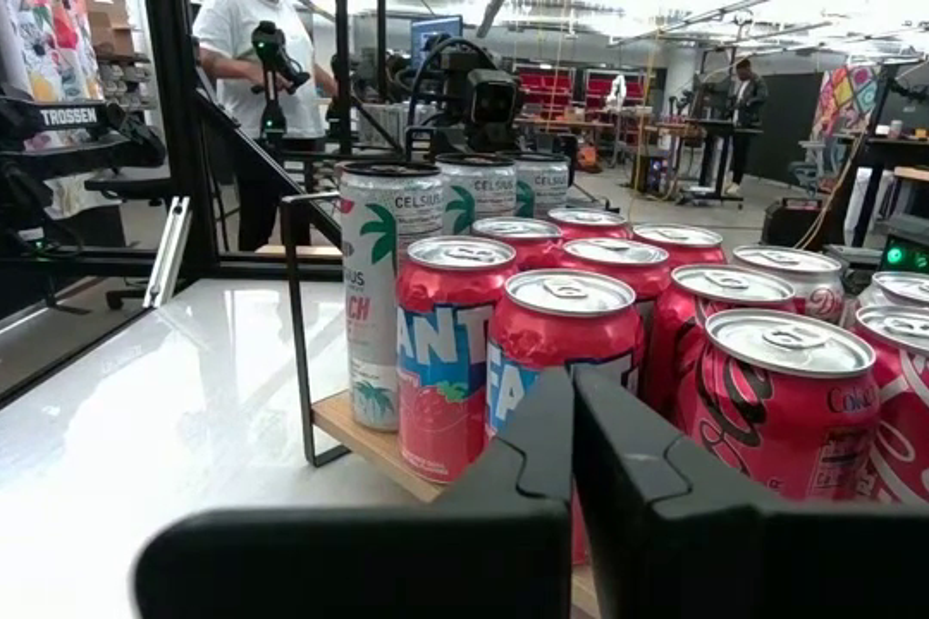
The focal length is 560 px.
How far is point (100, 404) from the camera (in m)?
0.446
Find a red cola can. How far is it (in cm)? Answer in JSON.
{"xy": [778, 394], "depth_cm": 17.5}
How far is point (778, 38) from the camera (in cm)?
457.6
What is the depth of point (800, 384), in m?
0.174
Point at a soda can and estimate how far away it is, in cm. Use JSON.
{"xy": [453, 275], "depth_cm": 25.9}
